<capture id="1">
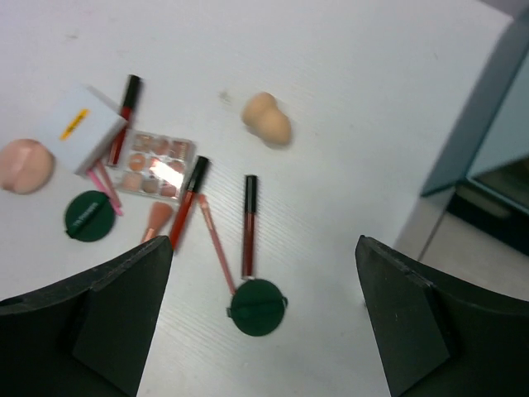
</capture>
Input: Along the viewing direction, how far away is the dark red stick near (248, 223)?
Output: 12.6 in
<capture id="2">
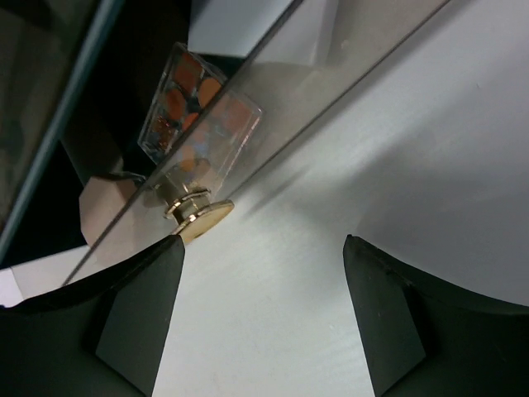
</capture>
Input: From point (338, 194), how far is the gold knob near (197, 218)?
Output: 2.8 in
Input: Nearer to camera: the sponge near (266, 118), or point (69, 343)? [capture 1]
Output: point (69, 343)
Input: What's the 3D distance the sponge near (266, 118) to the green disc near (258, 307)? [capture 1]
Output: 7.2 in
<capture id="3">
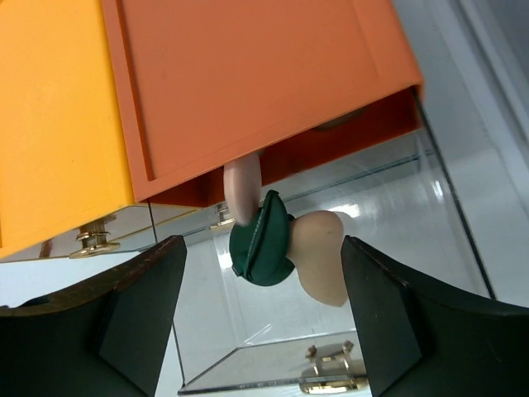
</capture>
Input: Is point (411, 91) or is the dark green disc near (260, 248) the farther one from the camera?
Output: the dark green disc near (260, 248)
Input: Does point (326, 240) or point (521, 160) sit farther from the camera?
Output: point (521, 160)
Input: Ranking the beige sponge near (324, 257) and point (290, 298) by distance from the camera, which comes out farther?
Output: point (290, 298)
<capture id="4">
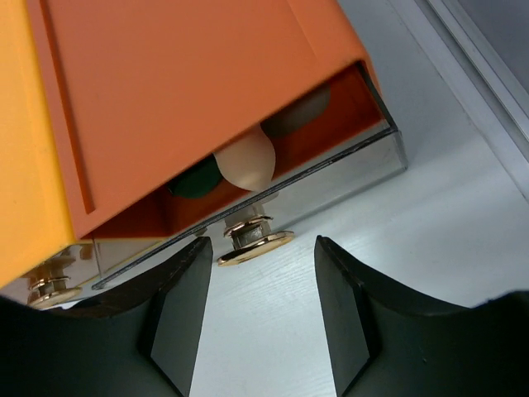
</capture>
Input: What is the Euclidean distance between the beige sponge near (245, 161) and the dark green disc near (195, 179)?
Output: 1.8 in
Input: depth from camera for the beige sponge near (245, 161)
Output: 6.7 in
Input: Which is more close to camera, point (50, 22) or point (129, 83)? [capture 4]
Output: point (129, 83)
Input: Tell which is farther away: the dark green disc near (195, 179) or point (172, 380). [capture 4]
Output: the dark green disc near (195, 179)
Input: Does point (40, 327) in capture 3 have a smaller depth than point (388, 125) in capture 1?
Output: yes
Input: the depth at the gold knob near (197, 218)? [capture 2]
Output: 6.3 in
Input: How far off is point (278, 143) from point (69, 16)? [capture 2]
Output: 4.1 in
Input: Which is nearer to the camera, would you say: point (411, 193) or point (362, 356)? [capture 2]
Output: point (411, 193)
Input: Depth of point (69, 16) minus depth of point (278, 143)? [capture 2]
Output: -2.7 in
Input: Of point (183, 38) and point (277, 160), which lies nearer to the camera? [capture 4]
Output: point (183, 38)
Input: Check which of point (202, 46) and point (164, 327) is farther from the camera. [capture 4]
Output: point (202, 46)
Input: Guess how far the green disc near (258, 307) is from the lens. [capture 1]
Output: 12.3 in
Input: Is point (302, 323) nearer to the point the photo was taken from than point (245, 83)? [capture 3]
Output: no
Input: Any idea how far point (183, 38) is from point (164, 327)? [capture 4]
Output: 4.9 in
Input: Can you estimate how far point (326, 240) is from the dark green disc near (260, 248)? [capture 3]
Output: 1.6 in
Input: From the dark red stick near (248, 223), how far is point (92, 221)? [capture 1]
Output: 6.2 in
